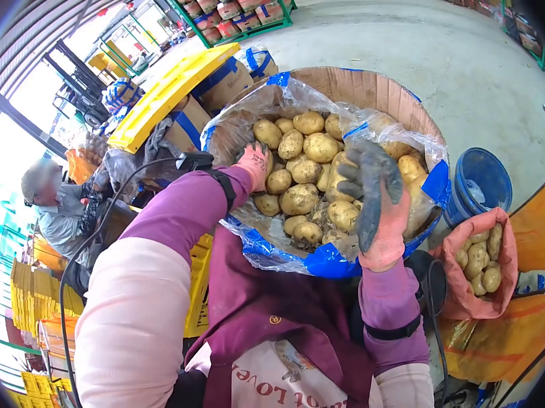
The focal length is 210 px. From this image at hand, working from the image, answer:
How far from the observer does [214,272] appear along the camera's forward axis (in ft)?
1.514

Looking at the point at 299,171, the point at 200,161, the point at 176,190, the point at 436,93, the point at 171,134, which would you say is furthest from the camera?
the point at 436,93

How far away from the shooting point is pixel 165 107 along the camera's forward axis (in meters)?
0.547

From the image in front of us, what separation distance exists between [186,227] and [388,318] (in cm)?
28.2

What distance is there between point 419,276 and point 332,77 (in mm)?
423

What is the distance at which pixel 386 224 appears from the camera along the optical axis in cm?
20.1

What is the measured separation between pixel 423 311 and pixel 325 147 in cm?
40.4

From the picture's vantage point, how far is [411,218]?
24.0cm

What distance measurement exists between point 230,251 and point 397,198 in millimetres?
354

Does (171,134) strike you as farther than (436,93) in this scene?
No

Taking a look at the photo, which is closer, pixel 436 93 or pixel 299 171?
pixel 299 171

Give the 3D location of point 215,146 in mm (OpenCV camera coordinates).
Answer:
(-126, -127, 438)

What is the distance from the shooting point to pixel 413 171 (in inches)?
12.51

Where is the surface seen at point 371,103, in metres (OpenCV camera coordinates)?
(0.226, -0.229, 0.397)

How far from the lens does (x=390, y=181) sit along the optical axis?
0.719 feet

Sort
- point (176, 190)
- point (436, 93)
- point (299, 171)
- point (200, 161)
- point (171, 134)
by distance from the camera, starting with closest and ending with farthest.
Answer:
point (176, 190)
point (200, 161)
point (299, 171)
point (171, 134)
point (436, 93)

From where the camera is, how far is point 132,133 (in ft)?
1.824

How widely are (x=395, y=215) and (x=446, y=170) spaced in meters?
0.096

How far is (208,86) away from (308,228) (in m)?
0.717

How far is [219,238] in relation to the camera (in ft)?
1.587

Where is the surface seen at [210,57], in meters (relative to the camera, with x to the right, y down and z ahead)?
(-0.243, -0.584, 0.658)

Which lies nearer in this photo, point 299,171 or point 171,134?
point 299,171

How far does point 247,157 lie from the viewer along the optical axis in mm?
473
